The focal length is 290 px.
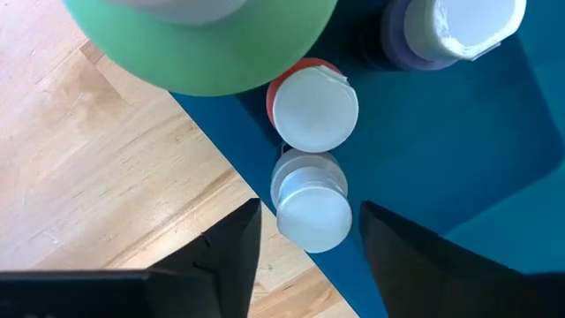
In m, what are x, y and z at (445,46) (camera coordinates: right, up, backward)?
(0.048, 0.034, -0.085)

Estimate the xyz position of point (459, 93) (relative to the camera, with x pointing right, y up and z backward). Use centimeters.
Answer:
(11.6, 4.5, -18.8)

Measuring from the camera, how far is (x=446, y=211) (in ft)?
0.709

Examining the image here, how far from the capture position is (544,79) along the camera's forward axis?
18.5 centimetres

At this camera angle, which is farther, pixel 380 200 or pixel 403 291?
pixel 380 200

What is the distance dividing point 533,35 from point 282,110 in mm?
188

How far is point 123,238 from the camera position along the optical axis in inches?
8.60

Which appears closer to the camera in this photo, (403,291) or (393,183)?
(403,291)

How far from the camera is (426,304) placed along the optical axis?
0.065 m

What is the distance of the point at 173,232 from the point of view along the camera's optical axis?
0.218m

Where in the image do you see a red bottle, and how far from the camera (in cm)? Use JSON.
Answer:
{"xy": [313, 104], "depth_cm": 8.9}

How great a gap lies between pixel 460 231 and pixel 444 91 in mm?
109

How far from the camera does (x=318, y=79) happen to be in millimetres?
86

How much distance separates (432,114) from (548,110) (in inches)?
3.16

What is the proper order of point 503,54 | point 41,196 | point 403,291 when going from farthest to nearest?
1. point 41,196
2. point 503,54
3. point 403,291

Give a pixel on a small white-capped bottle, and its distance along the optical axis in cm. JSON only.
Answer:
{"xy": [310, 202], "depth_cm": 10.0}

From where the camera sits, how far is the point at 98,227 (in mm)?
215

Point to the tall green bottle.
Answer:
(208, 40)

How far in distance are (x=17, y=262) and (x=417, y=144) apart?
0.318m

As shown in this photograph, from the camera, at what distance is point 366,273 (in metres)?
0.221
